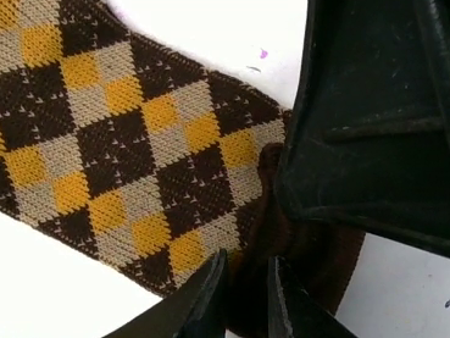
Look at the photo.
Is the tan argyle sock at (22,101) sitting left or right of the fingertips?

left

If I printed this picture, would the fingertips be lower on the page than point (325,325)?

no

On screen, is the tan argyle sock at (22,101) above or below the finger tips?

above

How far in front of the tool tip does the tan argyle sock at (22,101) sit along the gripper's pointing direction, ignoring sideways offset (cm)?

4.3

